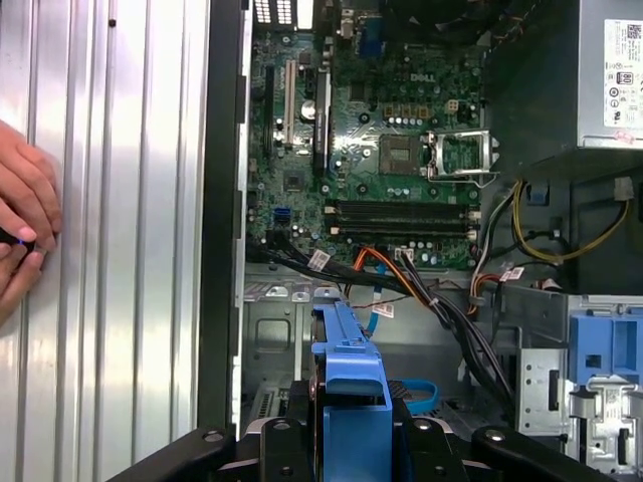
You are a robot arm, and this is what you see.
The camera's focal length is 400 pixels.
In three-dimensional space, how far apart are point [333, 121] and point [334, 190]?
Roughly 7.2cm.
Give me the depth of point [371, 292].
Roughly 37.6cm.
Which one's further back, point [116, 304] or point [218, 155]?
Point [116, 304].
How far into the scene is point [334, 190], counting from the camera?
Roughly 41.5cm.
